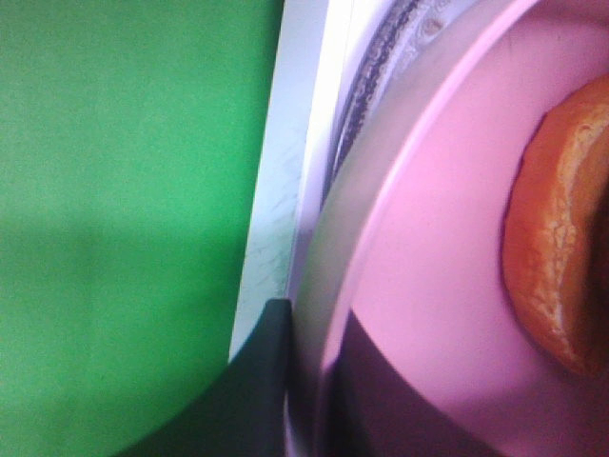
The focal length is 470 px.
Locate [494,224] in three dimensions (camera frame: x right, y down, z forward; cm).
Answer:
(5.8, 0.4, 14.7)

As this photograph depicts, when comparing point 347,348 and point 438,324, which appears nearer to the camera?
point 347,348

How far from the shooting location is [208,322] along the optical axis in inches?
6.93

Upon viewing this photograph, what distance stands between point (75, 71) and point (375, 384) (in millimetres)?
126

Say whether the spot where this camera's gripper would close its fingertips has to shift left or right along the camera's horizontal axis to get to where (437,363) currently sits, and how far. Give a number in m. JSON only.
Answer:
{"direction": "right", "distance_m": 0.039}

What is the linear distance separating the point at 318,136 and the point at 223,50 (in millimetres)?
59

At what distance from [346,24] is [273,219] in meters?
0.06

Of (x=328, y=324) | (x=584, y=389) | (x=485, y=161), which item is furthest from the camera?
(x=584, y=389)

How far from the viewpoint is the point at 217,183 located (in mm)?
174

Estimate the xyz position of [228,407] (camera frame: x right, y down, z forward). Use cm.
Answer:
(-1.1, 2.9, 7.0)

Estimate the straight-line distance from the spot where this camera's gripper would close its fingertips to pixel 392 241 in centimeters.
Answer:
3.3

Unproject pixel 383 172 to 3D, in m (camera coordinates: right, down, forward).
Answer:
(0.014, -0.007, 0.083)

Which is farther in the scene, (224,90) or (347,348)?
(224,90)

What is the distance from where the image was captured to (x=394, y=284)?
0.13 m

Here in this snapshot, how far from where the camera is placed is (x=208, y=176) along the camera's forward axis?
17.2 cm

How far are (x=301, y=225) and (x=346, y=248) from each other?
0.05m

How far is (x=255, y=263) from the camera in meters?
0.15

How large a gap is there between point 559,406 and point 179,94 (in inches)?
6.65

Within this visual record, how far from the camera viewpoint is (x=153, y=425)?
16.8cm

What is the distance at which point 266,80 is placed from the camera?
0.18 metres

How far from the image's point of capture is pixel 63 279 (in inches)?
5.82

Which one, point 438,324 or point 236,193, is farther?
point 236,193

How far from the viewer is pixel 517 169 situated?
0.15m

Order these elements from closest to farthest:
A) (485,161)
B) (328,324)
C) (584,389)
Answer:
(328,324), (485,161), (584,389)

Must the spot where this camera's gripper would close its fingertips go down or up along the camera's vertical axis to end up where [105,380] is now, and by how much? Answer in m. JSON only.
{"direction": "down", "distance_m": 0.024}

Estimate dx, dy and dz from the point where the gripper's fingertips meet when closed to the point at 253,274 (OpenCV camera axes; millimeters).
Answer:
(-16, -11, 32)
